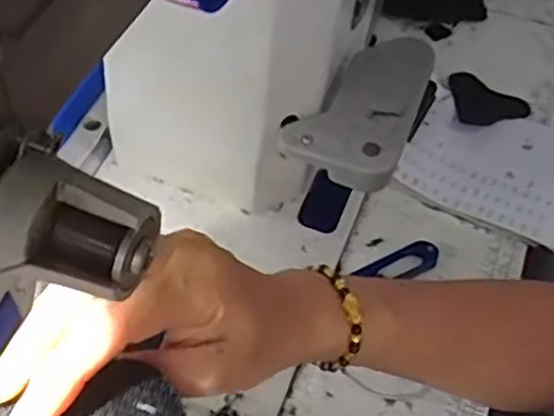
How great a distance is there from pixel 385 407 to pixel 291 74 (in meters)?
0.20

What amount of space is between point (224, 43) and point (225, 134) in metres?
0.07

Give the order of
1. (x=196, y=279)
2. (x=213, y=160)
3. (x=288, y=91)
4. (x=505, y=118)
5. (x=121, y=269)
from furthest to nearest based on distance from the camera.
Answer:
(x=505, y=118) → (x=213, y=160) → (x=288, y=91) → (x=196, y=279) → (x=121, y=269)

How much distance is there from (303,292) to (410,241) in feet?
0.62

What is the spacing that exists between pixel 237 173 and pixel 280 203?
0.133 ft

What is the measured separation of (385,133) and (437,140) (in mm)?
114

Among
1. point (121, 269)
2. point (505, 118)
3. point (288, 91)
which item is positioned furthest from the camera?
point (505, 118)

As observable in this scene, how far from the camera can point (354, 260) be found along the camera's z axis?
47.4 centimetres

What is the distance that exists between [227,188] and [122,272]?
358mm

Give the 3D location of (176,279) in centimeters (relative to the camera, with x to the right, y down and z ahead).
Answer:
(-3.4, 2.5, 24.6)

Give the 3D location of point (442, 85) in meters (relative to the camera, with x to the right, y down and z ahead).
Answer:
(0.127, -0.094, 0.545)

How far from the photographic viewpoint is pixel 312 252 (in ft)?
1.57

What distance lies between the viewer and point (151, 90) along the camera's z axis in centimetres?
41.4

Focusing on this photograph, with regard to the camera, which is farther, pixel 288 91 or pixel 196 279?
pixel 288 91

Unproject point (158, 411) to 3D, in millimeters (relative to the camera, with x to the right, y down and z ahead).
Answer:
(-40, 69, 244)

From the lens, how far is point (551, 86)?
539 millimetres

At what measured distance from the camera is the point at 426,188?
0.49 m

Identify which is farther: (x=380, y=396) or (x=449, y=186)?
(x=449, y=186)

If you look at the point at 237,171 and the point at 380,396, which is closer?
the point at 380,396

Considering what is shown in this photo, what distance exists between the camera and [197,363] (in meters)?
0.26

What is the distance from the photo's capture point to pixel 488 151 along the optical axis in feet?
1.67

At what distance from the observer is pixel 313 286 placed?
1.047 ft

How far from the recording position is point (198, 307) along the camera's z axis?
0.810 ft
